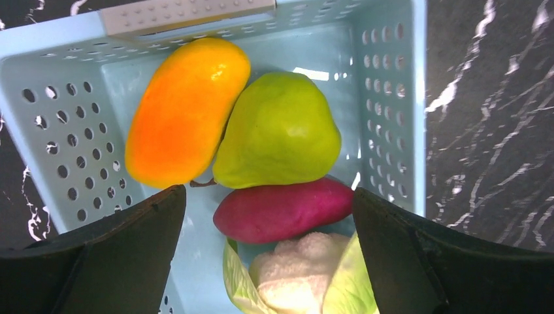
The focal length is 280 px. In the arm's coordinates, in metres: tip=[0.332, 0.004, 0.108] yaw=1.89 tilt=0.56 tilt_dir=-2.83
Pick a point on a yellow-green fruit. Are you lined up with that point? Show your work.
Yellow-green fruit: pixel (279, 147)
Spot straight below the gripper: (267, 175)
Error right in the image ≈ 0.007 m
Error up in the image ≈ 0.020 m
Image right, in the arm's axes = (cos(yaw), sin(yaw)) = (cos(1.89), sin(1.89)) = (-0.314, 0.949)
Image up, in the arm's axes = (-sin(yaw), cos(yaw)) = (-0.949, -0.314)
Move = error right · image right + error up · image up = 0.007 · (-0.314, 0.949) + 0.020 · (-0.949, -0.314) = (-0.021, 0.000) m
New position = tip + move = (0.332, 0.004) + (-0.021, 0.000) = (0.311, 0.004) m
Distance to move = √((-0.021)² + 0.000²) = 0.021 m
Lined up (within 0.02 m)? 0.021 ≥ 0.02, so no
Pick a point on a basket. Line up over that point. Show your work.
Basket: pixel (358, 75)
Spot straight below the gripper: (267, 175)
Error right in the image ≈ 0.067 m
Error up in the image ≈ 0.058 m
Image right, in the arm's axes = (cos(yaw), sin(yaw)) = (cos(1.89), sin(1.89)) = (-0.314, 0.949)
Image up, in the arm's axes = (-sin(yaw), cos(yaw)) = (-0.949, -0.314)
Move = error right · image right + error up · image up = 0.067 · (-0.314, 0.949) + 0.058 · (-0.949, -0.314) = (-0.076, 0.045) m
New position = tip + move = (0.332, 0.004) + (-0.076, 0.045) = (0.256, 0.049) m
Distance to move = √((-0.076)² + 0.045²) = 0.088 m
Lined up already (within 0.02 m)? 0.088 ≥ 0.02, so no
